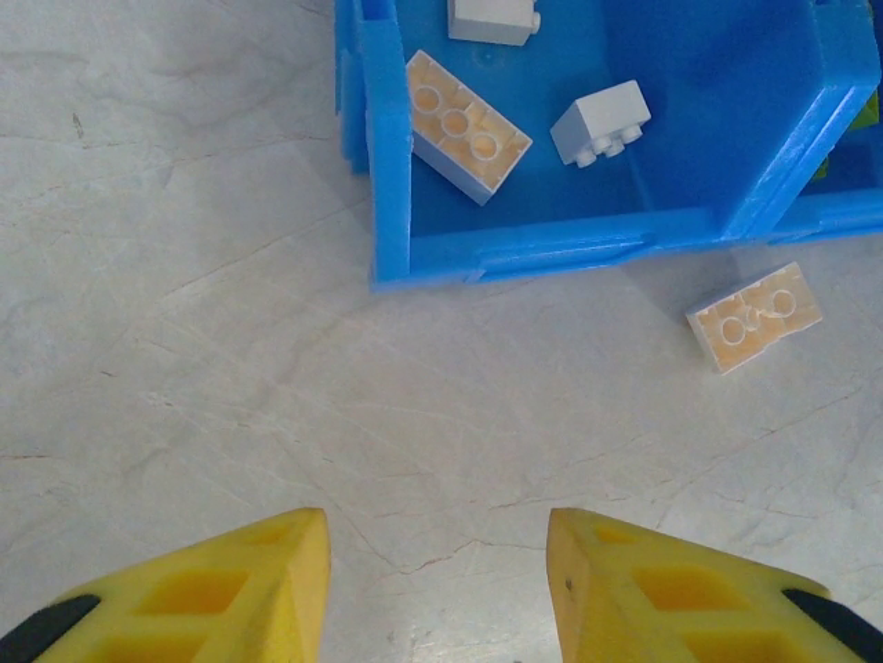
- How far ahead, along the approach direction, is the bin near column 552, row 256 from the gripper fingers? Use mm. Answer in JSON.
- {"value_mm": 140}
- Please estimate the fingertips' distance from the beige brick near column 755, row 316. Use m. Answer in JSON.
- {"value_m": 0.231}
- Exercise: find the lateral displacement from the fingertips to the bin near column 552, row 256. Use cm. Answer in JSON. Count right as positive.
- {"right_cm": 4.7}
